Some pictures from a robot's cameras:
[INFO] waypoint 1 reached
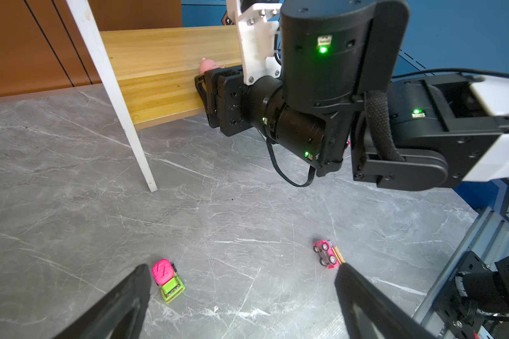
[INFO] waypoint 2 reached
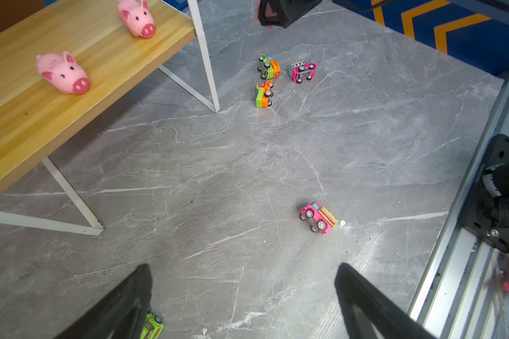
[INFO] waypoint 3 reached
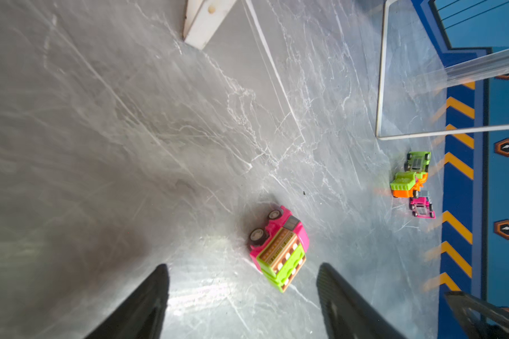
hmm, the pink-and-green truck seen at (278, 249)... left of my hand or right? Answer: Right.
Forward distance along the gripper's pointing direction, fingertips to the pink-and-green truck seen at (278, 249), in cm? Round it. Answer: Approximately 3cm.
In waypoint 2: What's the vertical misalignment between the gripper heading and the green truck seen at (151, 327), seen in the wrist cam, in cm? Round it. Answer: 19cm down.
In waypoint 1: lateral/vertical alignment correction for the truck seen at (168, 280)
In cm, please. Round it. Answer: 11cm to the left / 17cm down.
